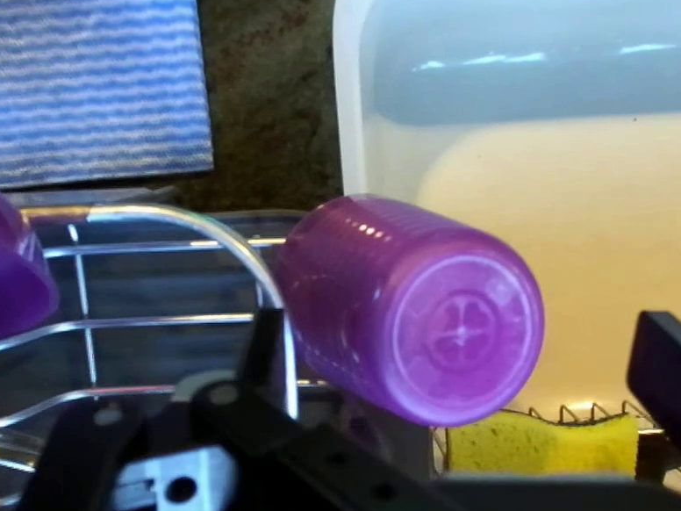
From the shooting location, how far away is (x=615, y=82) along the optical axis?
0.52 meters

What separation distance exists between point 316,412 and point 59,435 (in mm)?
204

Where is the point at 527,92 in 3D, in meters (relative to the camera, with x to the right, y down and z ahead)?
(0.147, -0.128, 0.511)

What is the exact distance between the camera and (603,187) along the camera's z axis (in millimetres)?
538

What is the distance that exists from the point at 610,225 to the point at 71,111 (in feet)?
1.42

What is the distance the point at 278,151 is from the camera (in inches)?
12.05

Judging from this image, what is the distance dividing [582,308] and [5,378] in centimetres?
45.2

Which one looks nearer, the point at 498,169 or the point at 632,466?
the point at 632,466

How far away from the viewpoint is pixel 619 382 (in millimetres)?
573

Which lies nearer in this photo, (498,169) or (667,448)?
(667,448)

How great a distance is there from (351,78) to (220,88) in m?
0.07

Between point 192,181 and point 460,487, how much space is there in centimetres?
24.1

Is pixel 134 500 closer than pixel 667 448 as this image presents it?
Yes

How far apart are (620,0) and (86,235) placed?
0.43 m

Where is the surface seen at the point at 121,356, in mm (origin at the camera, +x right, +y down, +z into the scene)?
(-94, 43, 275)

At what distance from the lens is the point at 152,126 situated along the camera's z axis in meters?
0.30

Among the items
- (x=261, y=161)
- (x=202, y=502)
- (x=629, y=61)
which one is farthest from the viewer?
(x=629, y=61)

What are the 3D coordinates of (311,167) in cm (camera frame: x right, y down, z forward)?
(-1.4, -4.2, 30.8)

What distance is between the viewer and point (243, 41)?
0.30 m

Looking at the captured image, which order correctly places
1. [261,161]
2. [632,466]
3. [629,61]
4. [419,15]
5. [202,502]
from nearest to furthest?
[202,502]
[261,161]
[632,466]
[419,15]
[629,61]

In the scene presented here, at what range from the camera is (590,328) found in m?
0.56

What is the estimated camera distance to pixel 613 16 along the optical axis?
19.41 inches

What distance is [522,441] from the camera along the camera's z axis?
393 millimetres
